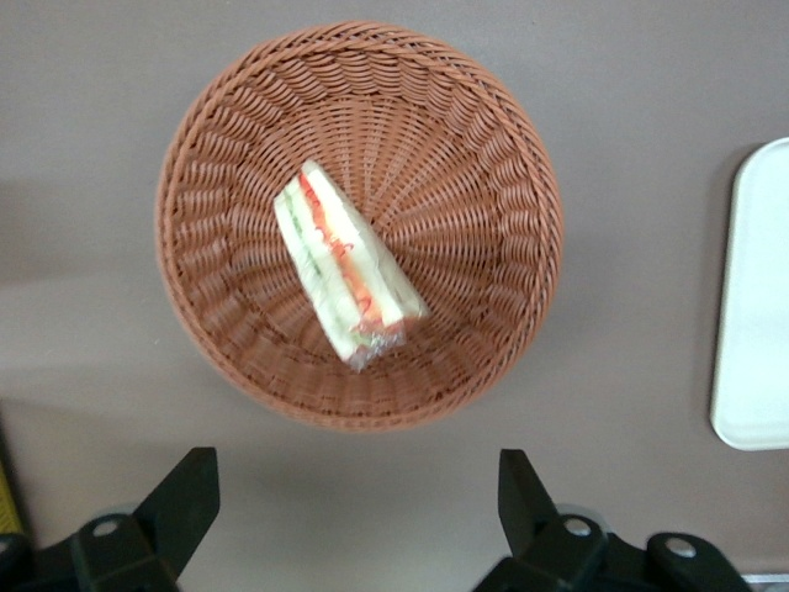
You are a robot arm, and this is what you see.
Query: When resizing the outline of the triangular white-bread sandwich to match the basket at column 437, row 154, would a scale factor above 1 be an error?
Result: no
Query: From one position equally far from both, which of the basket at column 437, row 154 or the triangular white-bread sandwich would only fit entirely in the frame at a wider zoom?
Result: the basket
